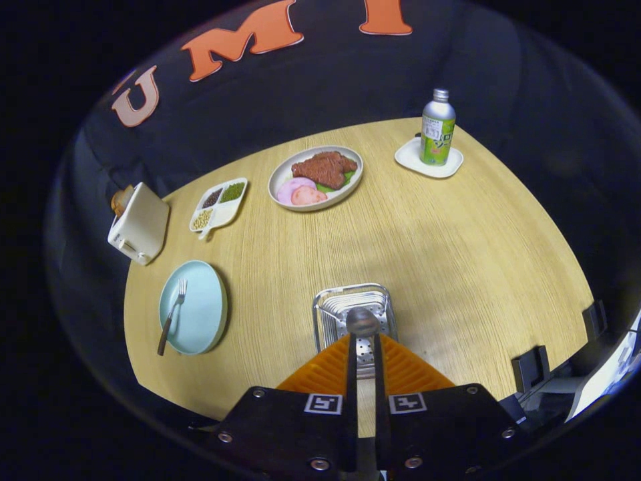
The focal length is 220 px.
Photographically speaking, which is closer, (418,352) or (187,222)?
(418,352)

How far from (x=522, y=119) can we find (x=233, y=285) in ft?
3.468

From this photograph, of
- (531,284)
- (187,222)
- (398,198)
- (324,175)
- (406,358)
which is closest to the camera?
(406,358)

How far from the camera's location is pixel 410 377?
0.253 feet

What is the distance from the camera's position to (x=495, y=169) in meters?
0.347

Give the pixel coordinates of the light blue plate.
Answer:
[201,317]

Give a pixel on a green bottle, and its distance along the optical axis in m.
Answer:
(437, 128), 0.304 m

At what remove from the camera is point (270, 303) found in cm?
33.0

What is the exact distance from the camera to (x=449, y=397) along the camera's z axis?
5.1 cm

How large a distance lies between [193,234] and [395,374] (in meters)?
0.558

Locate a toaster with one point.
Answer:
[138, 224]

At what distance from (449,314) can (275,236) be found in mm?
324

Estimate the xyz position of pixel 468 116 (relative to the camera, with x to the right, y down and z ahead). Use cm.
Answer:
(49.7, -53.6, 53.3)

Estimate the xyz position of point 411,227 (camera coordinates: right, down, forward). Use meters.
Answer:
(0.144, -0.025, 0.328)

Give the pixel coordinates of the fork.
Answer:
[169, 319]

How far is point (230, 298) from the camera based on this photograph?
0.359 meters

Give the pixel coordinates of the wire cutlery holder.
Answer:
(342,302)

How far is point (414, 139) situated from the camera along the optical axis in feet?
1.477

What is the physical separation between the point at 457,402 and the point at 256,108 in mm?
783

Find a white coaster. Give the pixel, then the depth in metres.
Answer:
[413, 160], 0.410 metres

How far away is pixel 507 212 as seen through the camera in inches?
11.23

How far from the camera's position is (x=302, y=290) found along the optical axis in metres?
0.326

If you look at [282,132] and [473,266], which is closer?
[473,266]
